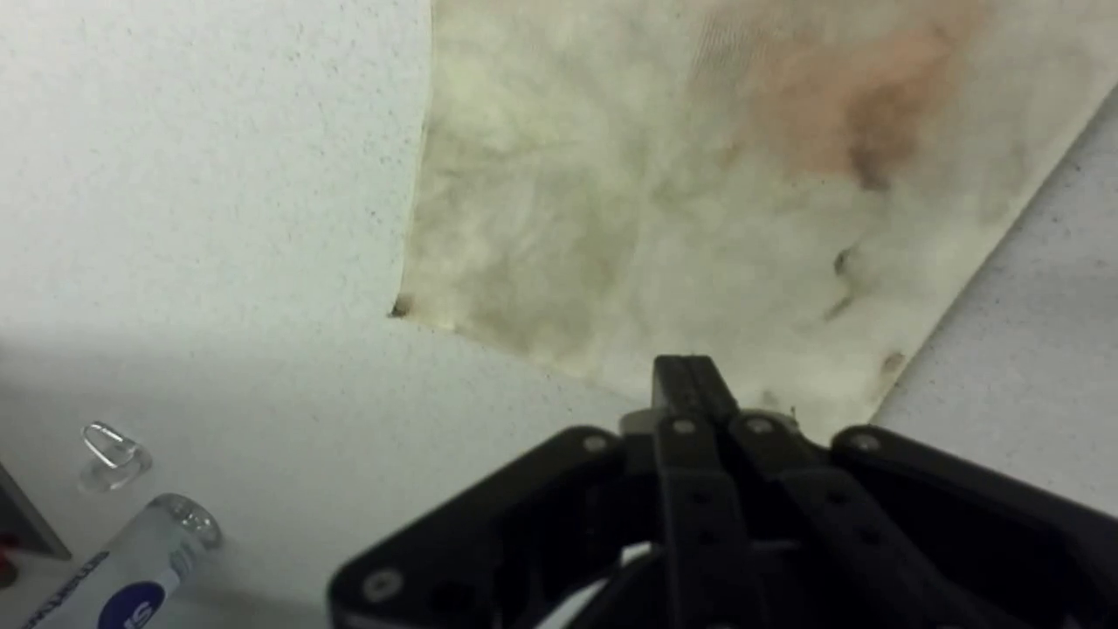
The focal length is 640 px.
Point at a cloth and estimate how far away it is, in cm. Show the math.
Pixel: (628, 191)
Endpoints: (412, 220), (1014, 220)
Size in pixels = 1014 - 412 = 602 px
Real size ≈ 30.4 cm
Depth = focal length · real size / size in pixels = 640 · 30.4 / 602 = 32.3 cm
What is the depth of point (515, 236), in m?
0.360
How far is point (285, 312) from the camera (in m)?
0.449
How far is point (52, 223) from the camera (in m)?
0.459
